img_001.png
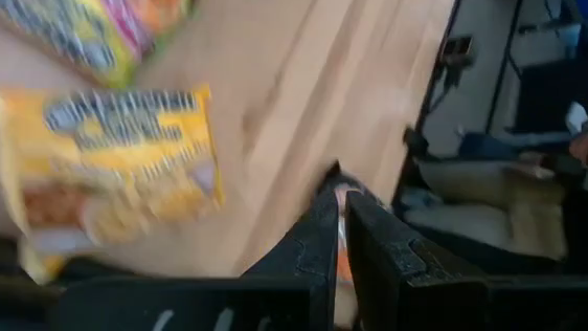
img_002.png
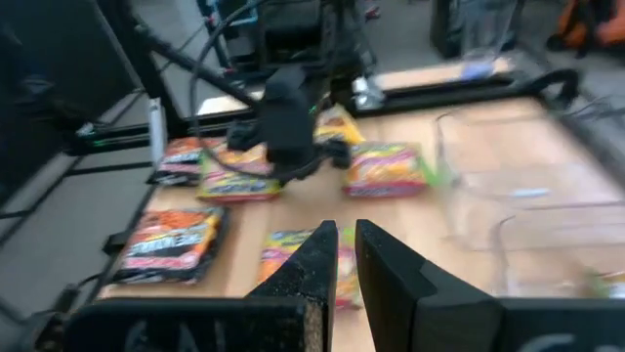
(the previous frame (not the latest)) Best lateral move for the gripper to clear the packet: right.
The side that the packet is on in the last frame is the left.
